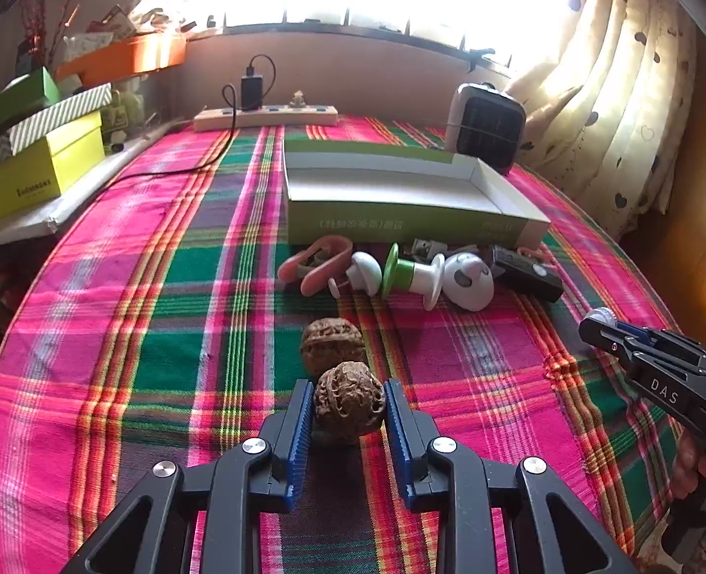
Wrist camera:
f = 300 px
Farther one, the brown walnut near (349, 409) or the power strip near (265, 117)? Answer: power strip
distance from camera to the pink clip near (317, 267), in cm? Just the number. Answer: 17.1
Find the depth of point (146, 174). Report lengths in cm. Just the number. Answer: 27.6
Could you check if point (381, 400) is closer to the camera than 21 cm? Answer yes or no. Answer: yes
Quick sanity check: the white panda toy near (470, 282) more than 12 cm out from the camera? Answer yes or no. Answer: yes
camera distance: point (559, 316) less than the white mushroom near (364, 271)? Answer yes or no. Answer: no
